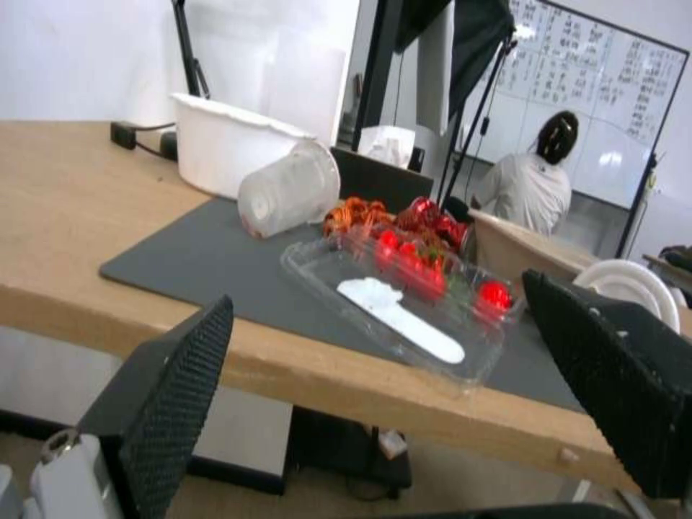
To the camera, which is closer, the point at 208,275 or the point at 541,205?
the point at 208,275

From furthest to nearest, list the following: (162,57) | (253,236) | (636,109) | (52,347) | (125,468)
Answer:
1. (636,109)
2. (52,347)
3. (162,57)
4. (253,236)
5. (125,468)

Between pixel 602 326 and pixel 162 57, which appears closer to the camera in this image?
pixel 602 326

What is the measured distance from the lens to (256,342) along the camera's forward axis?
224 millimetres

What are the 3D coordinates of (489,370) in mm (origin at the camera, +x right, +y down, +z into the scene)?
(106, 59, 260)

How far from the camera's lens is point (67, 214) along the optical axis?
0.303 meters

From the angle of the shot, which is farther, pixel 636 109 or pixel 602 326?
pixel 636 109

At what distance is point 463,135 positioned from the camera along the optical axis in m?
2.511

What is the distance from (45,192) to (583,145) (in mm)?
3070

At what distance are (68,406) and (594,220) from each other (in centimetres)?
360.5

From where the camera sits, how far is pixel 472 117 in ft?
8.133

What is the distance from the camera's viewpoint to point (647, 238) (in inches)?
108.45

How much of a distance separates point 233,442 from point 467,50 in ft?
4.155

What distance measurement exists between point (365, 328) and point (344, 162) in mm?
473

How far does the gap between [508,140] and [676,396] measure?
110.00 inches

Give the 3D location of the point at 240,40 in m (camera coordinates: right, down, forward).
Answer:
(-0.233, -0.365, 0.750)

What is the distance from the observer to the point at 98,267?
244 millimetres

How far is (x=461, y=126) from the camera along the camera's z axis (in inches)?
98.49

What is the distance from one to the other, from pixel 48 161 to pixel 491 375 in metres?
0.519

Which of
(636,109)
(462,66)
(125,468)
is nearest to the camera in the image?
(125,468)

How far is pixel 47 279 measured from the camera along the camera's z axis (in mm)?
215

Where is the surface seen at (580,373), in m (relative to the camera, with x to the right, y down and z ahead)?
(0.060, 0.021, 0.089)

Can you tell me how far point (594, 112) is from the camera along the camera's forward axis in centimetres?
249.5
